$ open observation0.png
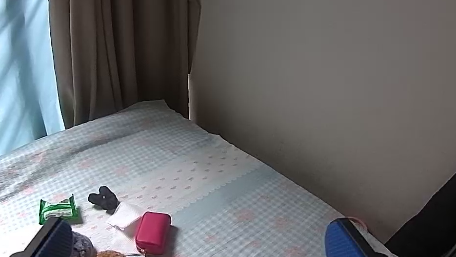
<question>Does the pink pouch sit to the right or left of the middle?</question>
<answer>Left.</answer>
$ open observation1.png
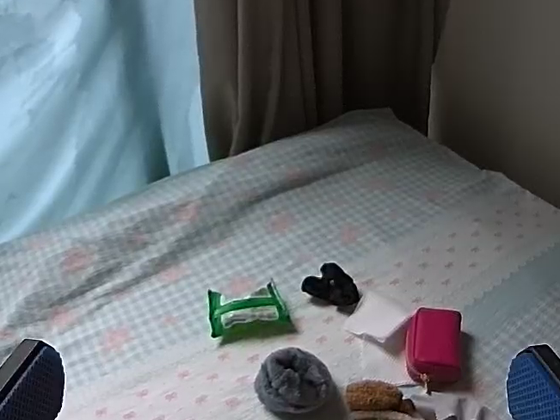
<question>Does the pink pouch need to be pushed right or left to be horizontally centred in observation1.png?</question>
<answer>Left.</answer>
